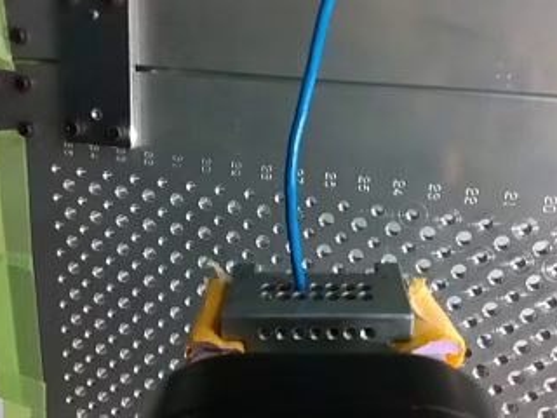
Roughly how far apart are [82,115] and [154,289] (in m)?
0.12

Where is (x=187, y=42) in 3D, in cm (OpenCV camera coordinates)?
(-5.4, -9.8, 31.8)

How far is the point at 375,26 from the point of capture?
0.926 feet

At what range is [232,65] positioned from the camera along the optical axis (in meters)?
0.31

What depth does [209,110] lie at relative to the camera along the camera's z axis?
0.32 m

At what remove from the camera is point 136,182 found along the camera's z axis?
0.35m

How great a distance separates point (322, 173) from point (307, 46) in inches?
2.82

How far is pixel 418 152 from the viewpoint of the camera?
0.947 feet

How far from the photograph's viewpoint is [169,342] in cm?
36.9

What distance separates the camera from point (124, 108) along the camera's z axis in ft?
1.10

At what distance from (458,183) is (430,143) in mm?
27

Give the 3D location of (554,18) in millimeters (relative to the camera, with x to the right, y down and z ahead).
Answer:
(136, -94, 255)

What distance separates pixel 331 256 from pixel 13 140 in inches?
9.19

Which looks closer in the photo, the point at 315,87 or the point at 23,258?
the point at 315,87

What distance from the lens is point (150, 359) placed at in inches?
15.05

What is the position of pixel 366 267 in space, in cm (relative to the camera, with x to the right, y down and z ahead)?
(5.3, 3.5, 31.3)

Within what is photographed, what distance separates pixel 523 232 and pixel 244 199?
0.535 feet

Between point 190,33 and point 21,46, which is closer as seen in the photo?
point 190,33

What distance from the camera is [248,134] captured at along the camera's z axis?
0.32m

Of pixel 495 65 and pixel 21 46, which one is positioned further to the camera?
pixel 21 46

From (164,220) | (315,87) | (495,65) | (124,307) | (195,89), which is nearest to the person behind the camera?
(495,65)

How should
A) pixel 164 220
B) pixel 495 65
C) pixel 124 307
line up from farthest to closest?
pixel 124 307 → pixel 164 220 → pixel 495 65

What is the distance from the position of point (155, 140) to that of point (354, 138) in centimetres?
12.7
